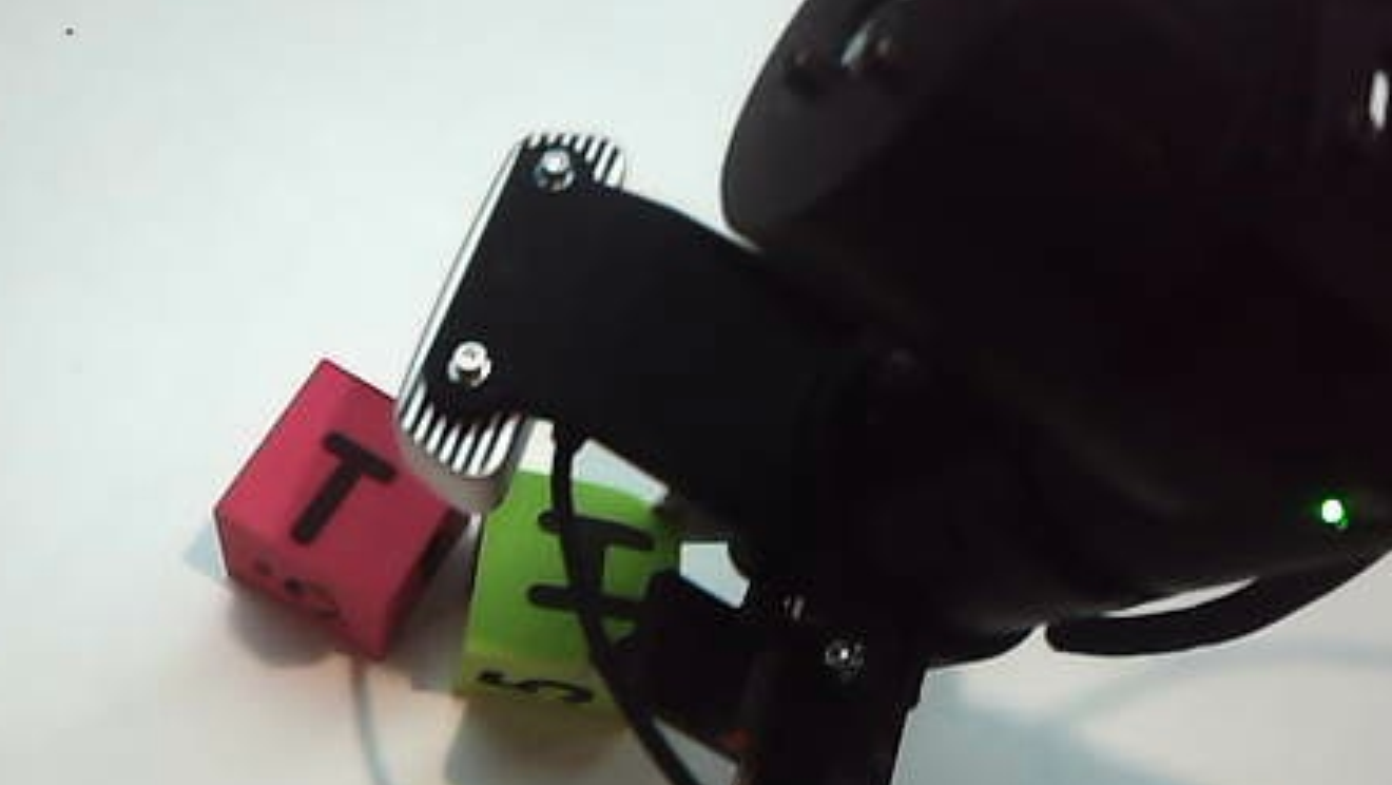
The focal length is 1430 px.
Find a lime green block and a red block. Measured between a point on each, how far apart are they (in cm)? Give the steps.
Lime green block: pixel (523, 637), depth ≈ 35.3 cm
Red block: pixel (327, 523), depth ≈ 35.8 cm
Gap in the image plane ≈ 5.7 cm
Depth gap = 35.8 − 35.3 = 0.5 cm
Distance = √(gap in the image plane² + depth gap²) = √(5.7² + 0.5²) = 5.7 cm
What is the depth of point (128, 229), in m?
0.436
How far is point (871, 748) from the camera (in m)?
0.269
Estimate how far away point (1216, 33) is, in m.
0.161
